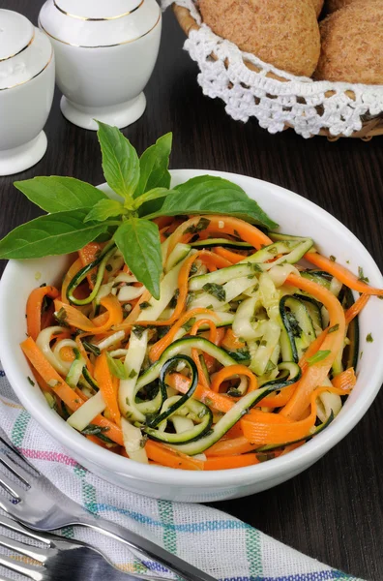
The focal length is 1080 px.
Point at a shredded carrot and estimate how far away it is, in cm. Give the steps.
Pixel: (327, 346)
Endpoints: (300, 417), (325, 288)
Apparent size = sqrt((325 - 300)^2 + (417 - 288)^2) = 131 px
Real size ≈ 5.7 cm
Depth = focal length * real size / apparent size = 1080 * 5.7 / 131 = 47.0 cm
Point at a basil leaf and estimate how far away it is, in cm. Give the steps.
Pixel: (213, 200)
Endpoints: (167, 196), (277, 225)
Apparent size = sqrt((277 - 167)^2 + (225 - 196)^2) = 114 px
Real size ≈ 5.3 cm
Depth = focal length * real size / apparent size = 1080 * 5.3 / 114 = 50.2 cm
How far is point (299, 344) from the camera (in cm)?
47.6
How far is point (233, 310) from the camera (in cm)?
49.1
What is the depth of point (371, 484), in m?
0.484
